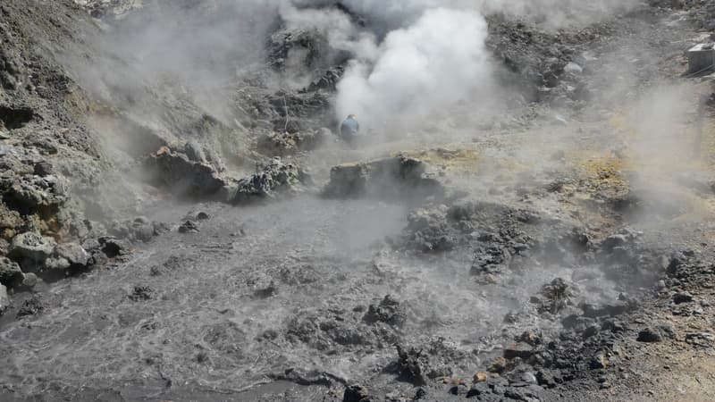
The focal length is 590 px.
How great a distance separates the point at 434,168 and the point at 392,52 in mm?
4460

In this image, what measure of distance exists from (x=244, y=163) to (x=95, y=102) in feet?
9.73

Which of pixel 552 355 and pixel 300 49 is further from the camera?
pixel 300 49

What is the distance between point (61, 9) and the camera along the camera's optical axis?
39.2ft

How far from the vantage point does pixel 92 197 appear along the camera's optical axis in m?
9.61

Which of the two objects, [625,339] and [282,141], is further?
[282,141]

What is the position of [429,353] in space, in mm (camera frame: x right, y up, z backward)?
(748, -1584, -6129)

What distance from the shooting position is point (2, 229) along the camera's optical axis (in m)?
8.15

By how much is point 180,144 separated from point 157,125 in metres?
0.67

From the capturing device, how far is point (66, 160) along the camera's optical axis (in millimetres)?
9445

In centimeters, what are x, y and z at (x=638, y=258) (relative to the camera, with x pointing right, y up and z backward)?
(349, -72, -733)

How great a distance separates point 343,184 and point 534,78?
5959 millimetres

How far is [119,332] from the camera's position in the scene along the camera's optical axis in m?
6.92

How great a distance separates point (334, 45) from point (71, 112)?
6.57 m

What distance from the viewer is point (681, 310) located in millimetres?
6203

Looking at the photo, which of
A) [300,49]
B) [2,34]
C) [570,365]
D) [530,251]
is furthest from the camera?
[300,49]

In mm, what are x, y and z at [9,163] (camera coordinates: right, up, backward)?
(-5014, 547, -8492)

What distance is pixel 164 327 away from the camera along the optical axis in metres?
6.97

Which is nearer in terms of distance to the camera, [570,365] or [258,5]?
[570,365]

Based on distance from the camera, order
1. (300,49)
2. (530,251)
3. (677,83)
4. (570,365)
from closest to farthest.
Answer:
(570,365) → (530,251) → (677,83) → (300,49)

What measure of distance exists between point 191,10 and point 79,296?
11.1m

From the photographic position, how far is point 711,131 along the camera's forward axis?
10.1 meters

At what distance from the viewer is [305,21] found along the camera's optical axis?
15.1 metres
